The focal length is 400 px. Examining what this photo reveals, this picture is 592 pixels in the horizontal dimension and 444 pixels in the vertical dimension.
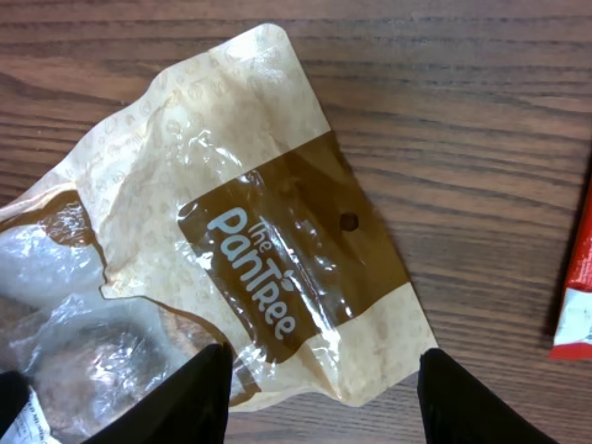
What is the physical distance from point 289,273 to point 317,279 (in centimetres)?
1.1

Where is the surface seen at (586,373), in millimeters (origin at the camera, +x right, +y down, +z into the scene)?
(128, 67, 165)

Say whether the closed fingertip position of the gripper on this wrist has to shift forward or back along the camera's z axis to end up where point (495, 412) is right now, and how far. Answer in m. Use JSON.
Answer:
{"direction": "back", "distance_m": 0.034}

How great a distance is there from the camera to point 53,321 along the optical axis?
0.580ft

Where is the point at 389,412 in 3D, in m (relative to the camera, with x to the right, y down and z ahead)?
(0.044, 0.090, 0.185)

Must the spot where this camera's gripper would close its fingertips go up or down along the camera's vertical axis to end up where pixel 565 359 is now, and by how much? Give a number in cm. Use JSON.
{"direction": "down", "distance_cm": 2.6}

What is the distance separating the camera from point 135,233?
16.0cm

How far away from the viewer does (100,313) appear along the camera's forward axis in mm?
173

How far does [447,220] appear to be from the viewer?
15.5 cm

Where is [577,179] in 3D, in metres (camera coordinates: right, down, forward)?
(0.107, -0.016, 0.143)

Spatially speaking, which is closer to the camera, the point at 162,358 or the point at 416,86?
the point at 416,86

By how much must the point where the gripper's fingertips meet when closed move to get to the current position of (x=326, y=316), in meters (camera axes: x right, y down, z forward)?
(0.005, 0.004, 0.067)

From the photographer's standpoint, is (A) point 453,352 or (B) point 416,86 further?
(A) point 453,352

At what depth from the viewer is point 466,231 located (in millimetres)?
155

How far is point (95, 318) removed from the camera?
17.4 cm

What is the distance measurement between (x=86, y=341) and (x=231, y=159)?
10.2cm

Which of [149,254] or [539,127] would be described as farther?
[149,254]

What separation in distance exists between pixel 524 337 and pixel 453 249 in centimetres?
5.2

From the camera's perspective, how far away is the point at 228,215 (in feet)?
0.502

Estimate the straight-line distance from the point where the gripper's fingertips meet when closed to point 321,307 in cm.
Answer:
6.6

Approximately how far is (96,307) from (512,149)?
177mm

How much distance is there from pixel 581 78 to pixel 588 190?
0.041m

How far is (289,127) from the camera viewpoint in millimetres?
152

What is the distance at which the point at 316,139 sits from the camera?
0.152m

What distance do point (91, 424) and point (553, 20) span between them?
0.248m
